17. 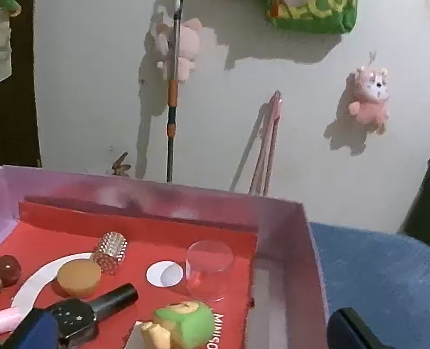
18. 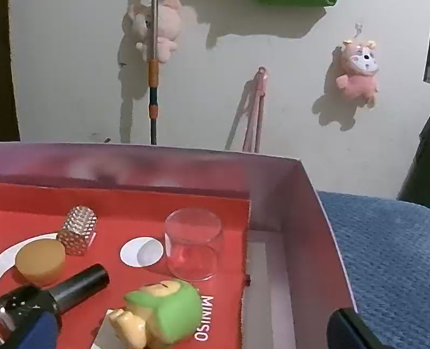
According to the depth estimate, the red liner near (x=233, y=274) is 215 mm from the camera.
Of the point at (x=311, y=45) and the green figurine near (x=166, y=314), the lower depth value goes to the green figurine near (x=166, y=314).
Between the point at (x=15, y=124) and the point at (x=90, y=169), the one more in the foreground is the point at (x=90, y=169).
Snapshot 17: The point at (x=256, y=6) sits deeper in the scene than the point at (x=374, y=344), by 1041 mm.
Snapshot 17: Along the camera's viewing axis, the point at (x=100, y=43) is 1229 mm out.
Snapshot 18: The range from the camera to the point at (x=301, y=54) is 1155 mm.
